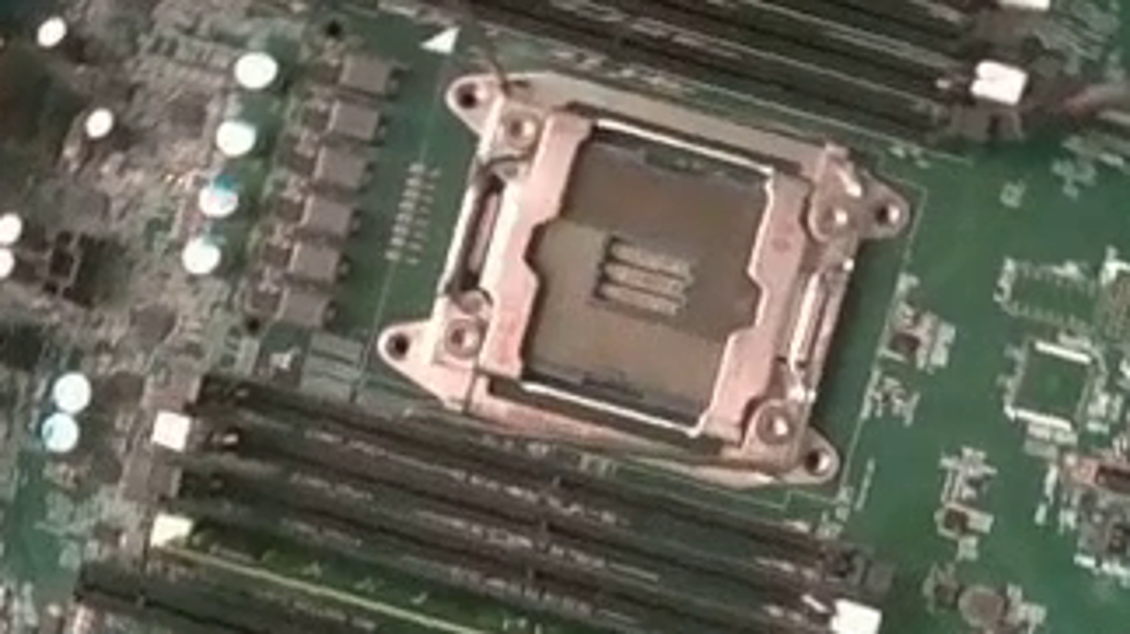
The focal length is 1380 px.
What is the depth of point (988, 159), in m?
0.301
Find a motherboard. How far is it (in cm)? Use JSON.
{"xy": [558, 345], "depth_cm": 29.9}
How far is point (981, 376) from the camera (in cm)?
30.2
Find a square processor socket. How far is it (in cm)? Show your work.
Location: (652, 257)
Edges: (457, 232), (829, 328)
Size in the image = √((829 − 457)² + (328 − 232)²) = 384 px
Real size ≈ 8.3 cm
Depth = focal length × real size / size in the image = 1380 × 8.3 / 384 = 29.8 cm
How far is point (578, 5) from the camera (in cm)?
30.0
